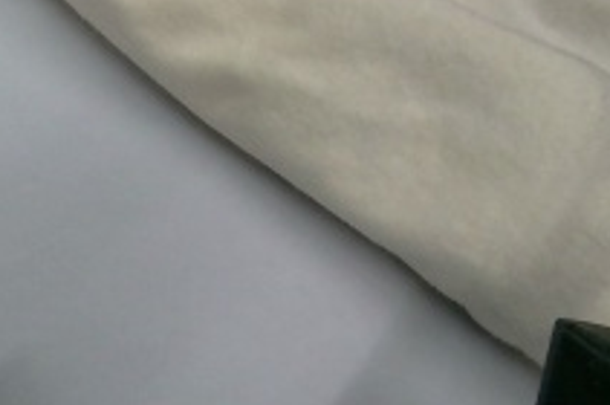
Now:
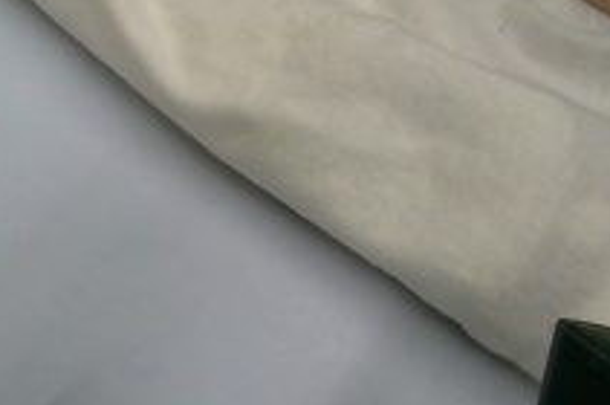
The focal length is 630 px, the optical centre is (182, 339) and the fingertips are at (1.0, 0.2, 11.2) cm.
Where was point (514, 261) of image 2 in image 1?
[527, 245]
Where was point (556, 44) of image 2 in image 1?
[575, 6]
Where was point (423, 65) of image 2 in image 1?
[439, 20]
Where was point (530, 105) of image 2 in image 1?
[554, 71]
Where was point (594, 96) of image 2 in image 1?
out of view
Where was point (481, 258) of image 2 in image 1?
[491, 241]
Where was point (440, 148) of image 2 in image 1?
[453, 117]
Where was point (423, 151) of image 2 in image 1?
[433, 120]
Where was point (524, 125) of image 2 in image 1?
[547, 93]
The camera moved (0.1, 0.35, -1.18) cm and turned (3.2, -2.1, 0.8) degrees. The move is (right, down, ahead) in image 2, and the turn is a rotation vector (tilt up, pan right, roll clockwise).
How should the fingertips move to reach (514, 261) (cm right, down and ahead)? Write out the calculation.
In image 1: (527, 245)
Lens distortion: small
Without the rotation = (527, 245) rotated by (-3.2, 2.1, -0.8) degrees = (554, 274)
Shift in x = 554 - 514 = 40 px
Pixels from centre = 554 - 182 = 372 px
Depth = (focal length * move right - pixels from centre * move ahead) / shift = (630 * 0.1 - 372 * (-1.18)) / 40 = (63 - (-438.96)) / 40 = 501.96 / 40 = 12.5 cm
Right of the camera = (x - centre x) * depth / focal length = (514 - 182) * 12.5 / 630 = 6.6 cm
Down from the camera = (y - centre y) * depth / focal length = (261 - 339) * 12.5 / 630 = -1.5 cm
Offset = (right, down, depth) - fingertips = (6.6, -1.5, 12.5) - (1.0, 0.2, 11.2) = (5.6, -1.7, 1.3) cm
Is that point where the fingertips would close? no
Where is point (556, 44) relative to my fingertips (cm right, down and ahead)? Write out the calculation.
In image 1: (575, 6)
Lens distortion: small
Without the rotation = (575, 6) rotated by (-3.2, 2.1, -0.8) degrees = (592, 37)
Shift in x = 592 - 556 = 36 px
Pixels from centre = 592 - 182 = 410 px
Depth = (focal length * move right - pixels from centre * move ahead) / shift = (630 * 0.1 - 410 * (-1.18)) / 36 = (63 - (-483.8)) / 36 = 546.8 / 36 = 15.2 cm
Right of the camera = (x - centre x) * depth / focal length = (556 - 182) * 15.2 / 630 = 9.0 cm
Down from the camera = (y - centre y) * depth / focal length = (44 - 339) * 15.2 / 630 = -7.1 cm
Offset = (right, down, depth) - fingertips = (9.0, -7.1, 15.2) - (1.0, 0.2, 11.2) = (8.0, -7.3, 4.0) cm
Is that point where the fingertips would close? no
